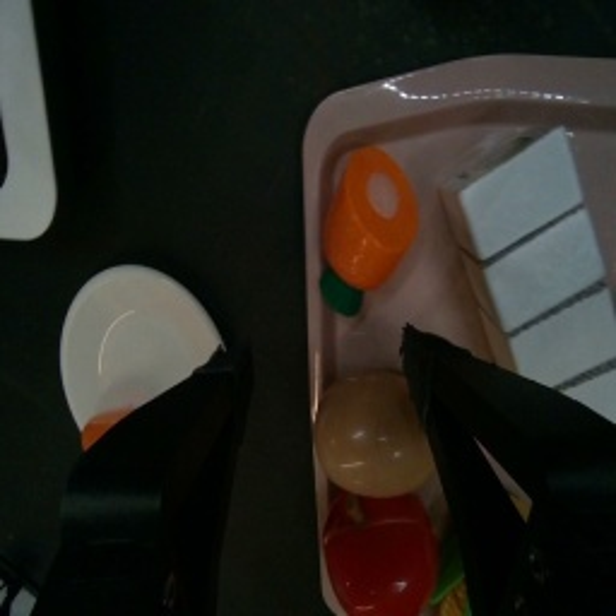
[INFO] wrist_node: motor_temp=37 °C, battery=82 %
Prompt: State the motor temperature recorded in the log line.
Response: The motor temperature is 37 °C.

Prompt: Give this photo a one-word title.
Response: Playfood

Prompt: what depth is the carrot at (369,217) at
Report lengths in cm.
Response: 14.5cm.

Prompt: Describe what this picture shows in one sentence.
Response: Two dark gripper fingers reach over a dark surface with a pale pink tray of toy food on the right and a rounded white object on the left.

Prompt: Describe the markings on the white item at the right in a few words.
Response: dark parallel dividing lines

